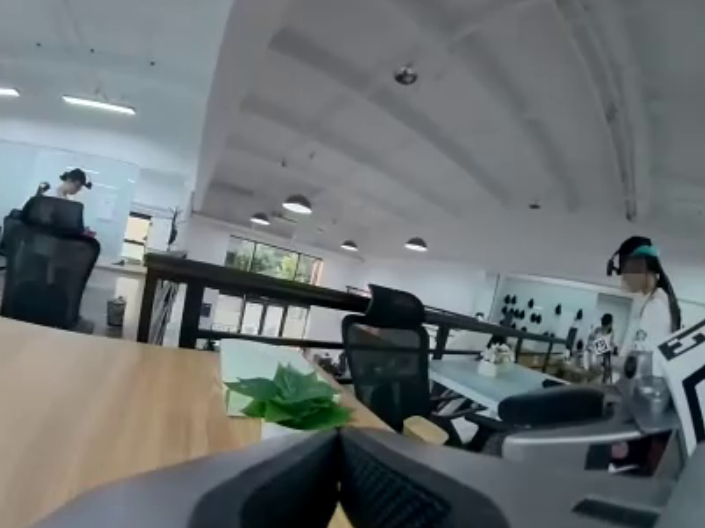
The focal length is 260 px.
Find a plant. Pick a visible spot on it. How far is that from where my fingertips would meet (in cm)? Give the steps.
Where the fingertips would meet: pixel (349, 419), depth ≈ 11.0 cm
Plant: pixel (293, 399), depth ≈ 33.9 cm
Ahead = object depth - fingertip depth = 33.9 - 11.0 = 22.9 cm
Right of the fingertips ≈ -5.8 cm
Down from the fingertips ≈ 8.2 cm
Straight-line distance = √(ahead² + right² + down²) = √(22.9² + (-5.8)² + 8.2²) = 25.0 cm
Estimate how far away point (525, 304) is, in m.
6.059
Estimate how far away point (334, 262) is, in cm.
757.3
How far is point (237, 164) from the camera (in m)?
5.623
